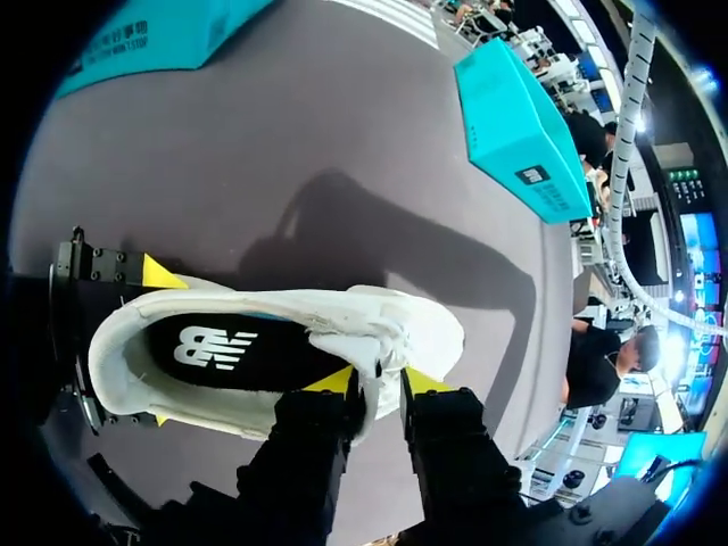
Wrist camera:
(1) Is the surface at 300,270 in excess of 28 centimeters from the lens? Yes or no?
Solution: no
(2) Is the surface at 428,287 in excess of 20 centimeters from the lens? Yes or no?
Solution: yes
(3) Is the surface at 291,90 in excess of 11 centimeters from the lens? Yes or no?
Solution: yes
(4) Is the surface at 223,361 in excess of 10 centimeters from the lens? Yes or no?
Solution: yes
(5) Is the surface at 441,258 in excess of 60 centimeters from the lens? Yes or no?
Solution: no
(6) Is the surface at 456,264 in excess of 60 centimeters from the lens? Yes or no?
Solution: no
